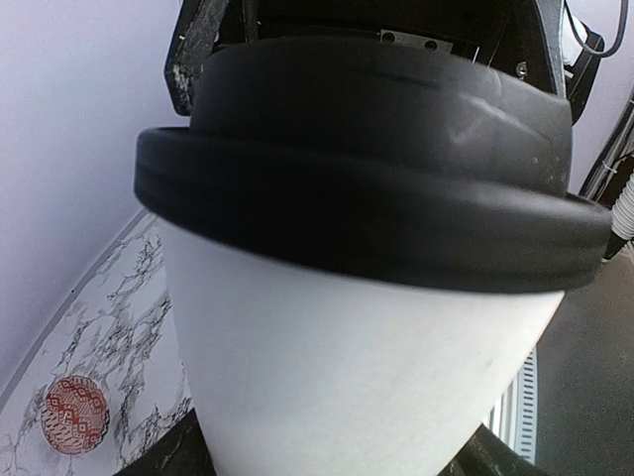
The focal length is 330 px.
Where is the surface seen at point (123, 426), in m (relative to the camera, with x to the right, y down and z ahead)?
(-0.289, 0.262, 0.375)

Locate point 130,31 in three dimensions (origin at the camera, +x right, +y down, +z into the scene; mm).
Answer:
(-391, -432, 505)

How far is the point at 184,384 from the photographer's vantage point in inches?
17.08

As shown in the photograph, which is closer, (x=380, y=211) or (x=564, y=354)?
(x=380, y=211)

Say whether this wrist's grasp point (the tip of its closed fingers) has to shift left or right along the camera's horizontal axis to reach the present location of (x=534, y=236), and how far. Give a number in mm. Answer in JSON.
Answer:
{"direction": "right", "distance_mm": 25}

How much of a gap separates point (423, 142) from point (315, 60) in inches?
0.61

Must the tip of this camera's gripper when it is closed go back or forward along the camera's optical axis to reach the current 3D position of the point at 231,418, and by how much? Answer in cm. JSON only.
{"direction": "back", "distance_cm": 4.0}

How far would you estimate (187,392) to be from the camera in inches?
16.76

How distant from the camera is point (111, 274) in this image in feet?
1.850

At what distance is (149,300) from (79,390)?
0.662ft

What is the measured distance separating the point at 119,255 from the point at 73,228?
0.368 feet

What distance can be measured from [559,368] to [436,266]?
0.610 m

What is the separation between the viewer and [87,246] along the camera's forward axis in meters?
0.564

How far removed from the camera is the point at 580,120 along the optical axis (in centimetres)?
54.5

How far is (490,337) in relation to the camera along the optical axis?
0.041 meters

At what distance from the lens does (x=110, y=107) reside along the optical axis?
0.534 meters

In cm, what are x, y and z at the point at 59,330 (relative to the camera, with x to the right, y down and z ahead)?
(-48.2, 15.7, 46.7)

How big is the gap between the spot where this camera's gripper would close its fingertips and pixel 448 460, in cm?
4.4

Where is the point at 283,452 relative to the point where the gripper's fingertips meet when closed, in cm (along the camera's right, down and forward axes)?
(-0.8, -1.6, -4.1)

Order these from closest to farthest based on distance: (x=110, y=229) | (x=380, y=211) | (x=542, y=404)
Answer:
(x=380, y=211)
(x=542, y=404)
(x=110, y=229)

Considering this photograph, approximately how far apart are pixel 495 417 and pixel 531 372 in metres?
0.110

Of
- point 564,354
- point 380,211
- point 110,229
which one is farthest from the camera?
point 110,229

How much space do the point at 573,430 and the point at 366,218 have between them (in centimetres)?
59.8

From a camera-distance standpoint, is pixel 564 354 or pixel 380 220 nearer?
pixel 380 220

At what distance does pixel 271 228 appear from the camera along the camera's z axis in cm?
3.7

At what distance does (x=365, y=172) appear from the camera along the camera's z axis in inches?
1.34

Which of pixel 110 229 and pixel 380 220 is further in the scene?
pixel 110 229
